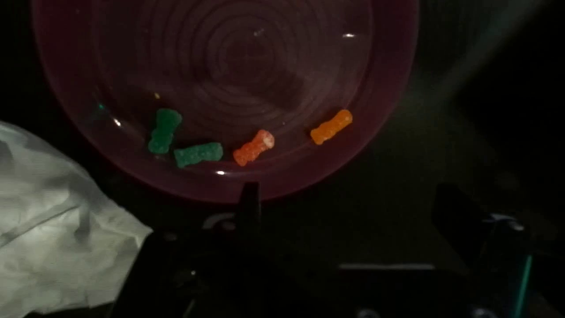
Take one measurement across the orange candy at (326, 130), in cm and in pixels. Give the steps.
Real span ~ 3.1 cm
Edge pixels: (312, 140), (351, 113)
Span in the image = sqrt((351 - 312)**2 + (140 - 113)**2) = 47 px
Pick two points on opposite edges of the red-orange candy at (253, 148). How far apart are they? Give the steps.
Real span ~ 3.0 cm
Edge pixels: (236, 163), (271, 134)
Span in the image = sqrt((271 - 236)**2 + (163 - 134)**2) = 45 px
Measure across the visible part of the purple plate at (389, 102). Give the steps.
Real span ~ 19.1 cm
Edge pixels: (59, 102), (395, 102)
Span in the image = 395 - 59 = 336 px
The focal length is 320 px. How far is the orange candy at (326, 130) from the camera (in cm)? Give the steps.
Depth = focal length * real span / span in the image = 320 * 3.1 / 47 = 21.1 cm
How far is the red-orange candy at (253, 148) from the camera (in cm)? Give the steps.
Depth = focal length * real span / span in the image = 320 * 3.0 / 45 = 21.3 cm
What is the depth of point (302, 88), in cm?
20.0
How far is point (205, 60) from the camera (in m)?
0.18
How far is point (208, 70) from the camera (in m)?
0.18
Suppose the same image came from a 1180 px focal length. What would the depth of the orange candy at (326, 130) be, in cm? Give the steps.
Depth = focal length * real span / span in the image = 1180 * 3.1 / 47 = 77.8 cm
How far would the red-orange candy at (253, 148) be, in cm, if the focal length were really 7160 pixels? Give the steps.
Depth = focal length * real span / span in the image = 7160 * 3.0 / 45 = 477.3 cm
